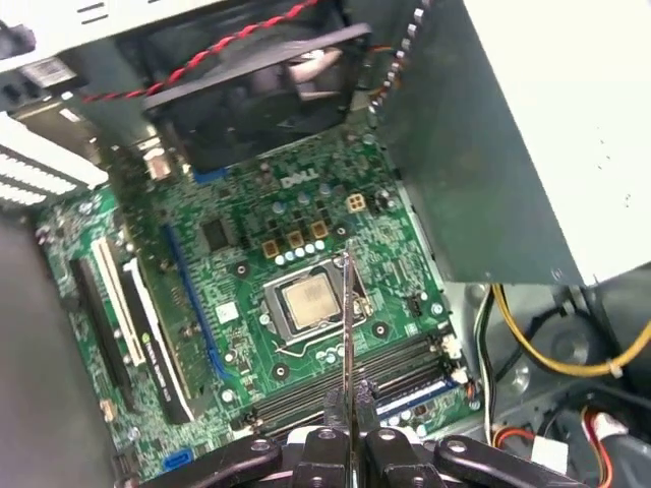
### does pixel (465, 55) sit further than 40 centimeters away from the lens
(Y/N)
N

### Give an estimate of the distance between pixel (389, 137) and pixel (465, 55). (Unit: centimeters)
12.8 centimeters

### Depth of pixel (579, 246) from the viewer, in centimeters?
15.0 centimeters

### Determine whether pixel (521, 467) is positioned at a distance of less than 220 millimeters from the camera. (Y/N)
Y

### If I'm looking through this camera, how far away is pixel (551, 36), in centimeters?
15.6 centimeters

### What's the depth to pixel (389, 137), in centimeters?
29.6 centimeters

